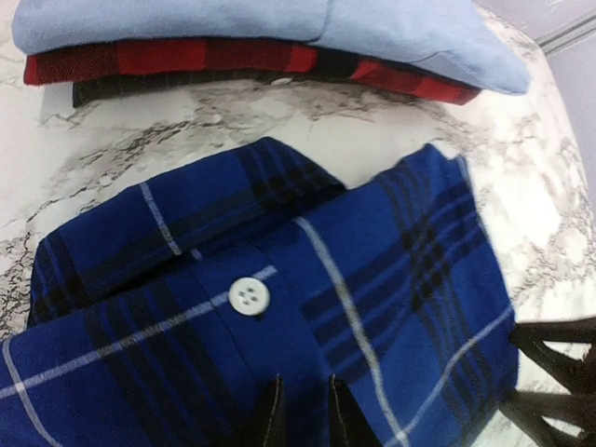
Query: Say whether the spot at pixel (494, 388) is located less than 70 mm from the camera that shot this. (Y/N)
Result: N.
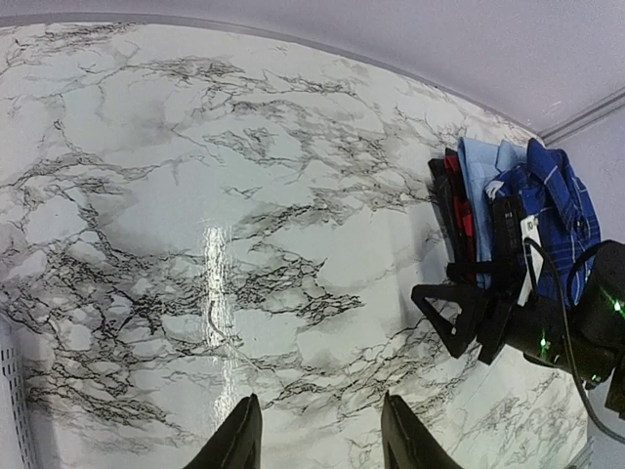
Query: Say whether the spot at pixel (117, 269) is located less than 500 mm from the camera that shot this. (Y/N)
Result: Y.
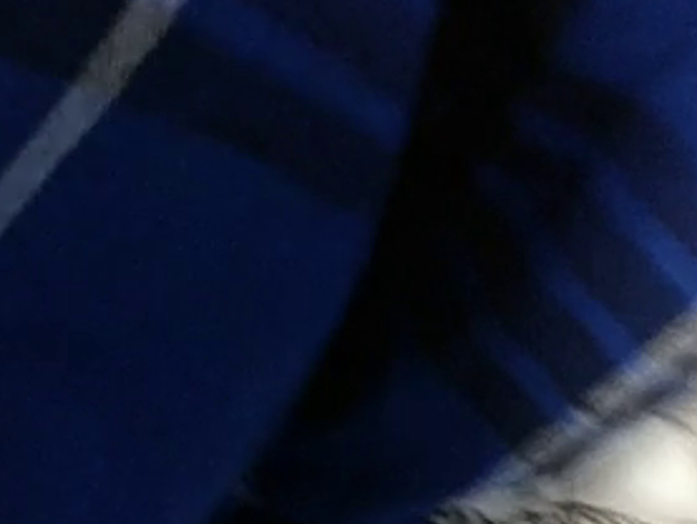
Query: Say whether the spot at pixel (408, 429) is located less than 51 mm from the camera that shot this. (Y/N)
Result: N.
